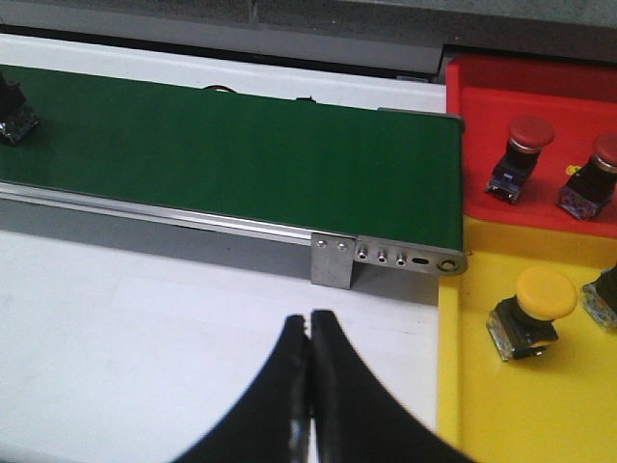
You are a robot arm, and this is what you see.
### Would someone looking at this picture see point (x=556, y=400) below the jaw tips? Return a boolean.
True

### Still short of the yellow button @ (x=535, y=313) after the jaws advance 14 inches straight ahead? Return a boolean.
False

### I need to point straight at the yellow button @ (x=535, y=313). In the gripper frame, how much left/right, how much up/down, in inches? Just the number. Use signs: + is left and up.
-5.6, -3.5

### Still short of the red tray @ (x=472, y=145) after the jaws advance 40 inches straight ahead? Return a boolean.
False

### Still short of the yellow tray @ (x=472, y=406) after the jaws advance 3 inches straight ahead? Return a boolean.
True

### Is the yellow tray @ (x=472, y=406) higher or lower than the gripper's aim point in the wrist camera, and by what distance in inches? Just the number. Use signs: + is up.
-6.6

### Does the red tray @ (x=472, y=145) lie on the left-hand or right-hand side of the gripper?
right

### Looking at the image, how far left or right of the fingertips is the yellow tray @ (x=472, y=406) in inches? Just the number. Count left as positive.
-4.4

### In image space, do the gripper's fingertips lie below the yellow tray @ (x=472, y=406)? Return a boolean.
False

